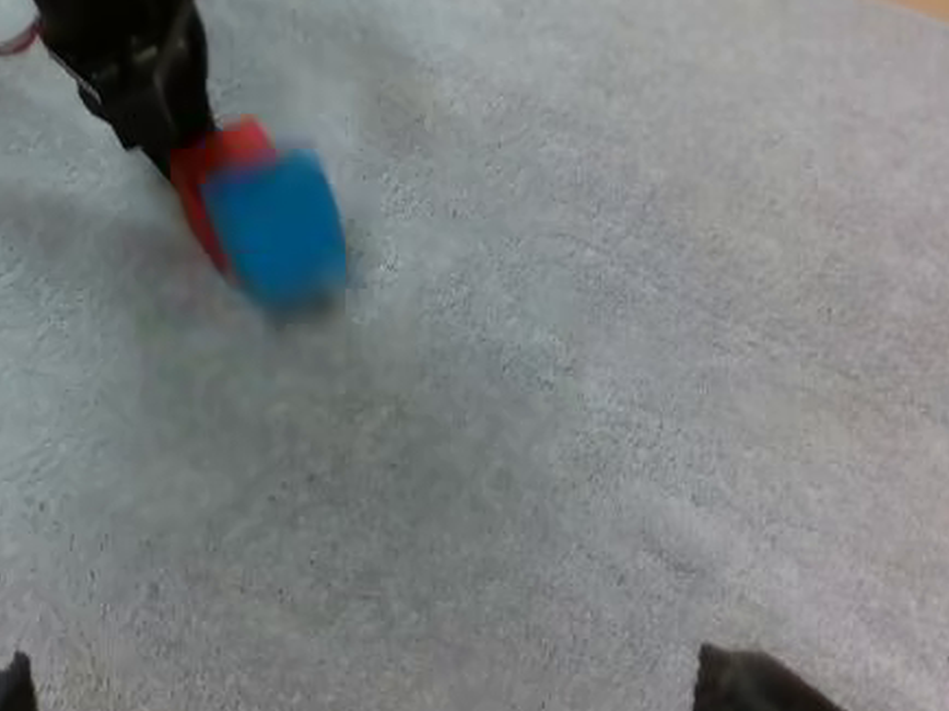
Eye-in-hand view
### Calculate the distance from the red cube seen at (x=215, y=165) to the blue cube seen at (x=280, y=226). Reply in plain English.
They're about 41 mm apart.

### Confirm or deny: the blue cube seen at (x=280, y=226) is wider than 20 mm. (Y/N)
Y.

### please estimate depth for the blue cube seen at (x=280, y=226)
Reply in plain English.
Estimated at 485 mm.

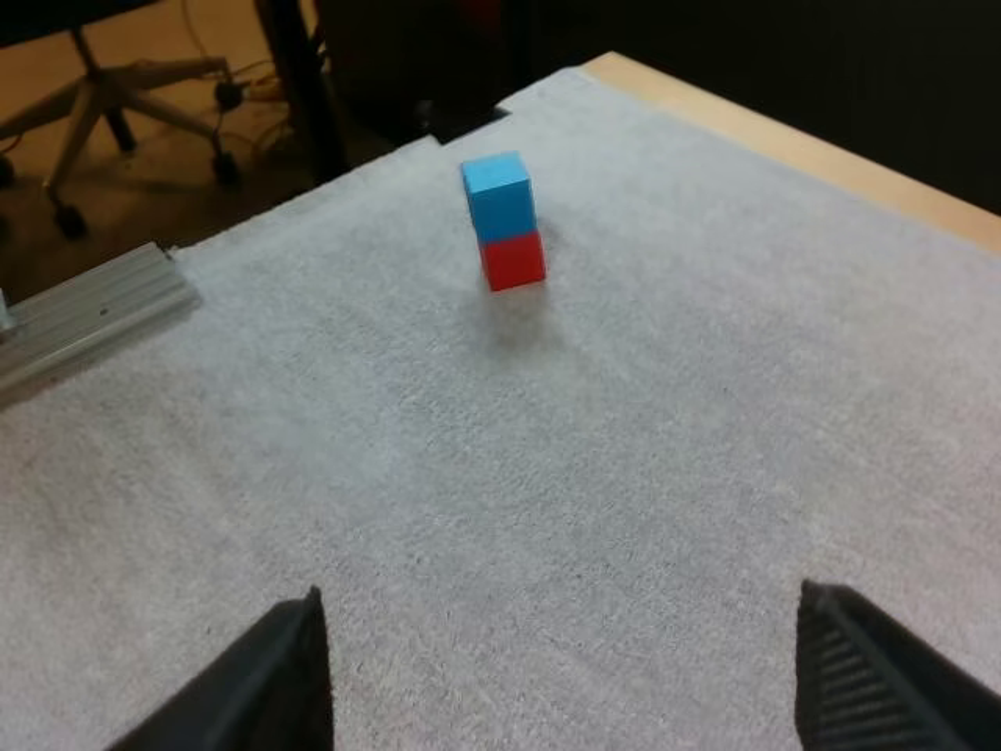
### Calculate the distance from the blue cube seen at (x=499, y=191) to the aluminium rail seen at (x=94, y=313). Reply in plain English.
They're about 300 mm apart.

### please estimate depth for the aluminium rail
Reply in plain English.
Estimated at 667 mm.

